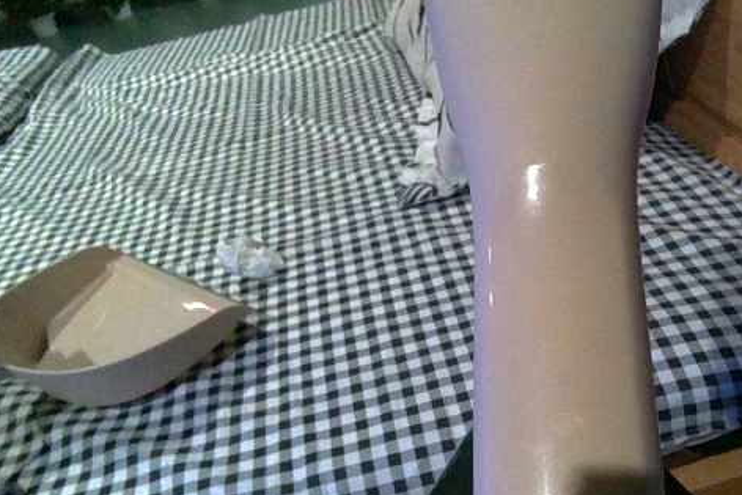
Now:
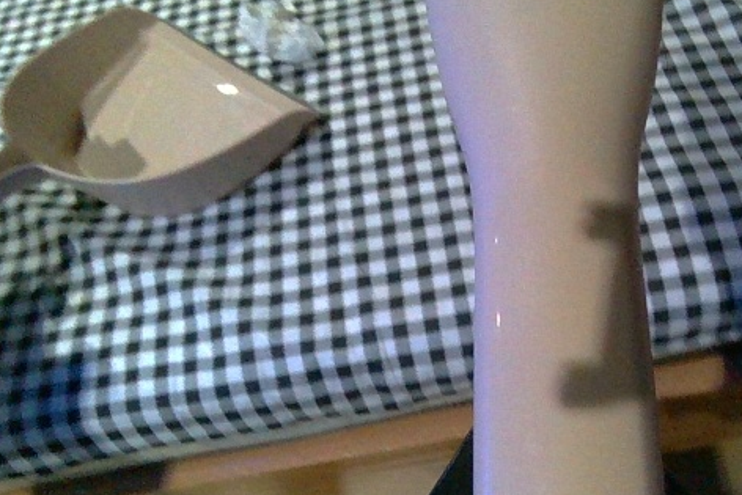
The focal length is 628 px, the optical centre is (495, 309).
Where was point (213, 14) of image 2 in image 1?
[195, 249]
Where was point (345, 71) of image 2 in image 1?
[300, 281]
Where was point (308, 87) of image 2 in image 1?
[270, 295]
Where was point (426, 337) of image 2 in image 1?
[363, 477]
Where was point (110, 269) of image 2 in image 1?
[87, 448]
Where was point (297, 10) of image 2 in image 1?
[264, 241]
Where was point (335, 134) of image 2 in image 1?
[290, 327]
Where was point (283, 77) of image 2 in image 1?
[250, 290]
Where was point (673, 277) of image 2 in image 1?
hidden
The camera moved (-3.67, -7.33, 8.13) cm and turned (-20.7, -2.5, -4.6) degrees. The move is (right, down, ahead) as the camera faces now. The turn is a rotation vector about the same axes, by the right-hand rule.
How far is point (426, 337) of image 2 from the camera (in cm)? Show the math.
Match in image 1: (363, 477)
Lens distortion: small
With the camera's turn undone = (363, 477) rotated by (20.7, 2.5, 4.6) degrees = (391, 236)
Shift in y = 236 - 337 = -101 px
Pixels from centre = 236 - 309 = -73 px
Depth = (focal length * move down - pixels from centre * move ahead) / shift = (628 * (-7.33) - (-73) * 8.13) / (-101) = (-4603.24 - (-593.49)) / (-101) = -4009.75 / (-101) = 39.7 cm
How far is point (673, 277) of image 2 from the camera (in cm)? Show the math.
Match in image 1: hidden, so can't triangulate
Depth ≈ 39.7 cm
